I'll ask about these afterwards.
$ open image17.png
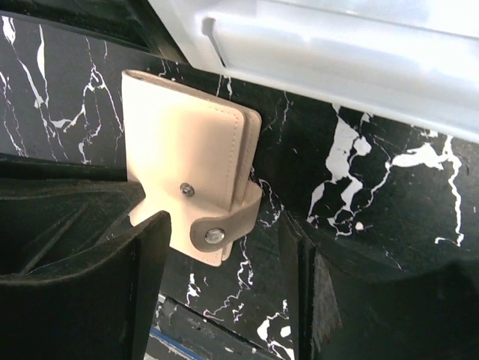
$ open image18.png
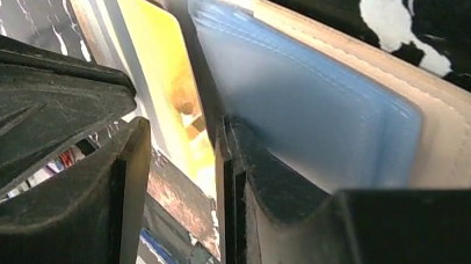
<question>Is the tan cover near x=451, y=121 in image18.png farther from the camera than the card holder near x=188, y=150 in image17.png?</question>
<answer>no</answer>
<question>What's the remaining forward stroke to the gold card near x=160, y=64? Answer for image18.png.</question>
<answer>~0.8 inches</answer>
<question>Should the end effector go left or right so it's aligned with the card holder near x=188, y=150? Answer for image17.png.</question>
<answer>left</answer>
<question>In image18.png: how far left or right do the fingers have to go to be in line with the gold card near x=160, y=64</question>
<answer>left: 0.3 inches</answer>
